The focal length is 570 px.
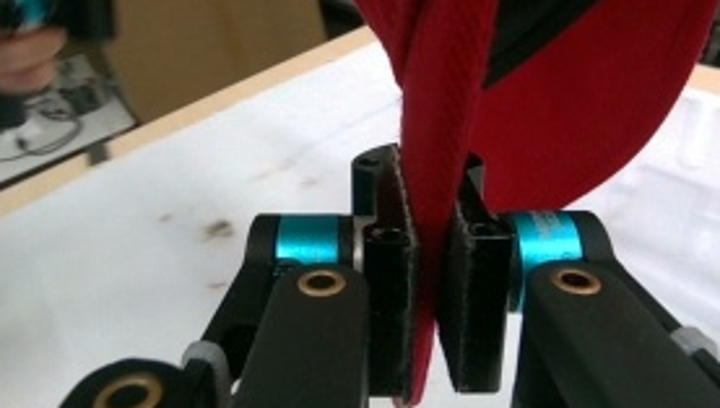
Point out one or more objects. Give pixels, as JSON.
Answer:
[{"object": "red fabric", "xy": [612, 16]}]

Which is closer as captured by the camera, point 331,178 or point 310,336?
point 310,336

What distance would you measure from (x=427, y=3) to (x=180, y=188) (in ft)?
1.32

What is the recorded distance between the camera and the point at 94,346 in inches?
12.92

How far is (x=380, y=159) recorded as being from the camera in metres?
0.11

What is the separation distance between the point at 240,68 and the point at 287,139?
5.195 ft

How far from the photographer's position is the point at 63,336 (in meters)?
0.34

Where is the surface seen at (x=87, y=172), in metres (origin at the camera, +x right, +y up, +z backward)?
(-0.244, 0.028, -0.501)

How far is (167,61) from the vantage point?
1834 mm

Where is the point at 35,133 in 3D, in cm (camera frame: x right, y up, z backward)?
(-115.3, 25.0, -197.0)

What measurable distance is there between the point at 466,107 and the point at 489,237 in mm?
19

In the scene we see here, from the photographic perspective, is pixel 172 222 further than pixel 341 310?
Yes

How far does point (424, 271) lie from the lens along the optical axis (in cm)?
9.2

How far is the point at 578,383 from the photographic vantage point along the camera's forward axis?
0.196 ft

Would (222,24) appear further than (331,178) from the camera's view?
Yes

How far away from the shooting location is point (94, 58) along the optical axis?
201.7 cm

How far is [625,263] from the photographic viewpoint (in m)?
0.30
